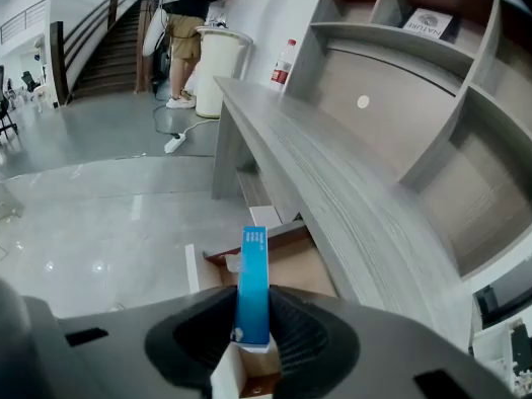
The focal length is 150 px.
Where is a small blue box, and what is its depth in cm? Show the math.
Pixel: (251, 313)
Endpoints: (238, 289), (268, 289)
Apparent span = 268 − 238 = 30 px
Actual span ≈ 2.0 cm
Depth = focal length × actual span / apparent span = 150 × 2.0 / 30 = 10.0 cm
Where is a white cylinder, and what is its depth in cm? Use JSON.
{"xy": [209, 104], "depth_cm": 109.9}
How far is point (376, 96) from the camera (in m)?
0.331
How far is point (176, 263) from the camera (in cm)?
69.9
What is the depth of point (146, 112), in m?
1.034
